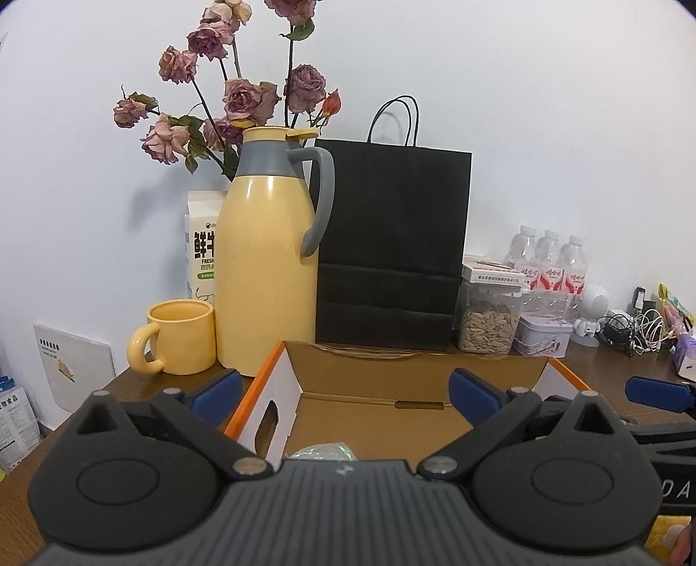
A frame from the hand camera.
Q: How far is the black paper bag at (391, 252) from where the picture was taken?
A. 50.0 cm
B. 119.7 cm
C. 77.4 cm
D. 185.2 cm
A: A. 50.0 cm
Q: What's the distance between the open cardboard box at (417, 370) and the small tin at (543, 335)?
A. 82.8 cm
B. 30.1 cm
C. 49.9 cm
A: B. 30.1 cm
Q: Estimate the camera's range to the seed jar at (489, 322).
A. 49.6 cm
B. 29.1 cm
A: A. 49.6 cm
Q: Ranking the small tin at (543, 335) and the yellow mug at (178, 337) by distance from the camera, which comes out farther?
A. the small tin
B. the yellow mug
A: A. the small tin
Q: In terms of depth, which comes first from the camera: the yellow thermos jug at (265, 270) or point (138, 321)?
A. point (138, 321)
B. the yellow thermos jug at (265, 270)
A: B. the yellow thermos jug at (265, 270)
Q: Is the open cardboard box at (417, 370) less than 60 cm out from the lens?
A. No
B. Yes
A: B. Yes
